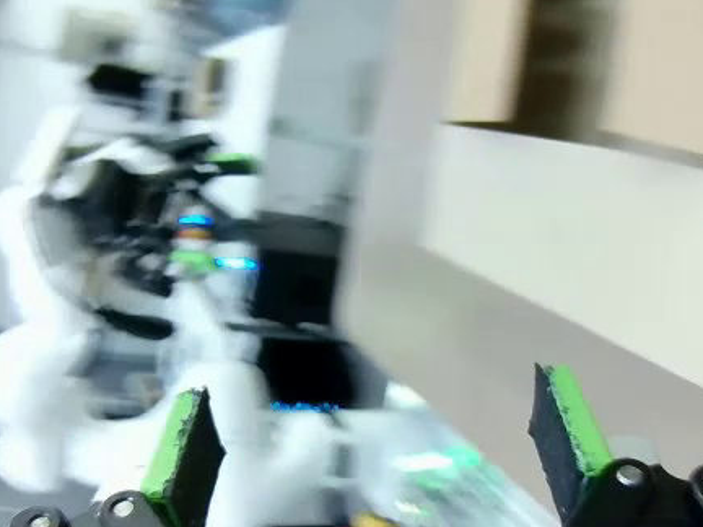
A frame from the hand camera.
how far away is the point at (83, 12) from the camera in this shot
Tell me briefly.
The point at (83, 12) sits about 3.85 m away.
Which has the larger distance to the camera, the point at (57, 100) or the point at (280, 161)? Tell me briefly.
The point at (57, 100) is the farther one.
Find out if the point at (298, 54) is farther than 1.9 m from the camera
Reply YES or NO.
YES
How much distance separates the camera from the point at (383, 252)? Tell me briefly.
Estimated at 0.86 m.
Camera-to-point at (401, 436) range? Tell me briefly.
I'd estimate 0.85 m.
